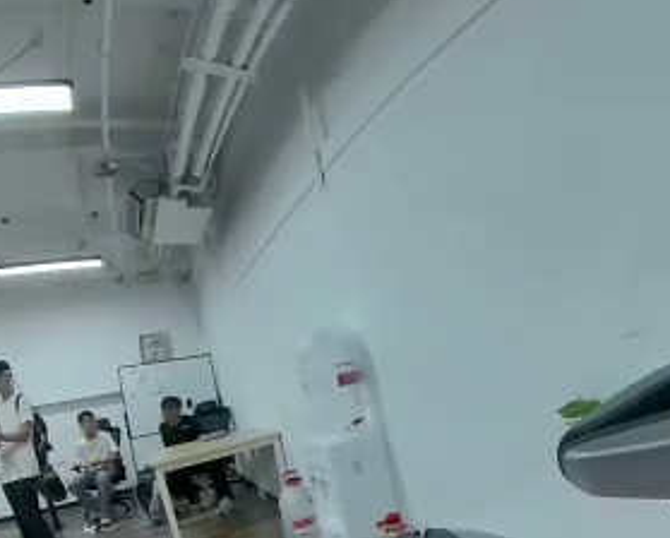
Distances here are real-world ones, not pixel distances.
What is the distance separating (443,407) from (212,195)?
2.740 meters

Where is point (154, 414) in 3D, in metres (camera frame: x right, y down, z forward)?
(-1.971, 1.439, 3.602)

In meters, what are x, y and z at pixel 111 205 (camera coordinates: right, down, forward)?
(-1.826, -0.574, 2.953)

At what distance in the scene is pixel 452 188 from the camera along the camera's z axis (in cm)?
115.0

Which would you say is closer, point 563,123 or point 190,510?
point 563,123

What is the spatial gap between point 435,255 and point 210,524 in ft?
9.013

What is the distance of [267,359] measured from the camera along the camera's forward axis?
256.9 cm

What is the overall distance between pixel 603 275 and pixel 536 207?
26.0 centimetres

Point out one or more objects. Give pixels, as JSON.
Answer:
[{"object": "distant people", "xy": [22, 471]}]

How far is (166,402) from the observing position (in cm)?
325.0

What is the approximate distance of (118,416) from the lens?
387.2 centimetres

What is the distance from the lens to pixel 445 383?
1.129 meters

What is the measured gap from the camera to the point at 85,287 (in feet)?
13.930

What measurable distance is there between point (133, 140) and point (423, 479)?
10.430 feet

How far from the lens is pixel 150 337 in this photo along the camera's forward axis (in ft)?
14.405

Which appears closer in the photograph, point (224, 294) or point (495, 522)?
point (495, 522)

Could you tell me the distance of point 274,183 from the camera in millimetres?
2410

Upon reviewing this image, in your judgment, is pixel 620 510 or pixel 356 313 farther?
pixel 356 313
